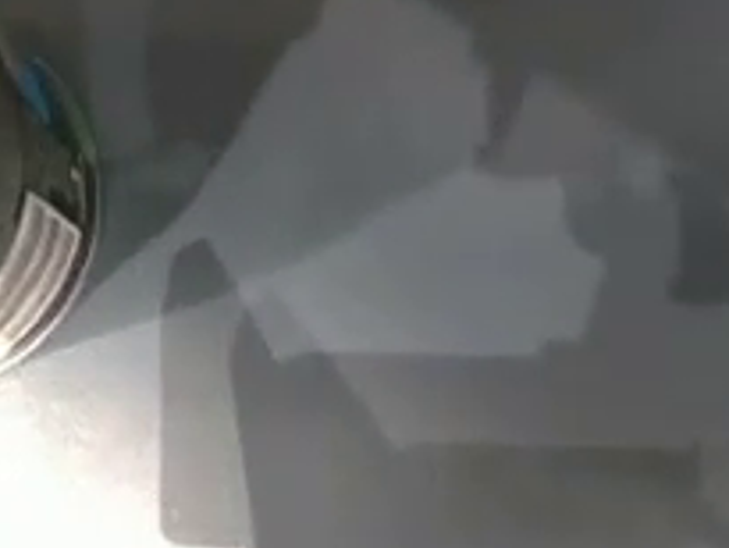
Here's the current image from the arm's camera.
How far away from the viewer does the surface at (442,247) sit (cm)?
22.2 cm.

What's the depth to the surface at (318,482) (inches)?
8.3 in.

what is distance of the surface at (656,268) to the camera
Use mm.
222 mm.

